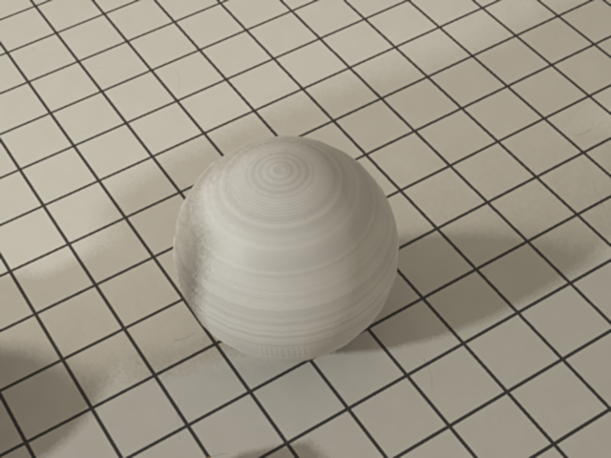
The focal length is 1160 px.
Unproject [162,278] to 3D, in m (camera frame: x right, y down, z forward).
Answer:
(-0.047, 0.016, 0.381)

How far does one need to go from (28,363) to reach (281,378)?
0.08 meters

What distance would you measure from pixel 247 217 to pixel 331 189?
0.03 m

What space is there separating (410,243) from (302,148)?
0.07m

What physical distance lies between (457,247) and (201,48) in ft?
0.46

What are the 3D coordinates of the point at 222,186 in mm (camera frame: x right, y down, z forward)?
(-23, -12, 320)

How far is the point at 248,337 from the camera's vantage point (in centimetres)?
32.3

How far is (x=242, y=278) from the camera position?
312mm

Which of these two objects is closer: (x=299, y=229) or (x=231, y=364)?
(x=299, y=229)

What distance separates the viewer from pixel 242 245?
311 millimetres

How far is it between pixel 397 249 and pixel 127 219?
0.11 meters

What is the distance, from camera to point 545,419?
0.34 metres

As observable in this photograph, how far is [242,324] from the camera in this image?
320mm

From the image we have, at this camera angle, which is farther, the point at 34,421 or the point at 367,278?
the point at 34,421

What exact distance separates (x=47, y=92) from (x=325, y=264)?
0.18 meters

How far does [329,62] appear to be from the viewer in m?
0.45

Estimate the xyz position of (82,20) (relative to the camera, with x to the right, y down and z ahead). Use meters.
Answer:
(-0.091, -0.085, 0.473)

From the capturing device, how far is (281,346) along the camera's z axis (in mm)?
323

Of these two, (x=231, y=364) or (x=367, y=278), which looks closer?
(x=367, y=278)

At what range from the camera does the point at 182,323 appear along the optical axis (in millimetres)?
368

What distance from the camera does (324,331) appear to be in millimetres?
321
